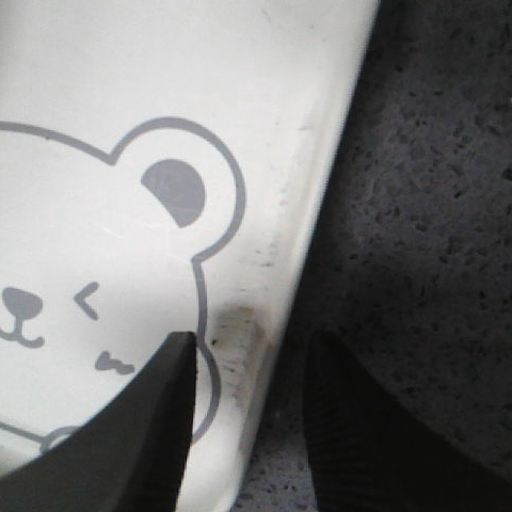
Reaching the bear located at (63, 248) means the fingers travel 1.9 in to the left, 0.8 in up and 1.0 in forward.
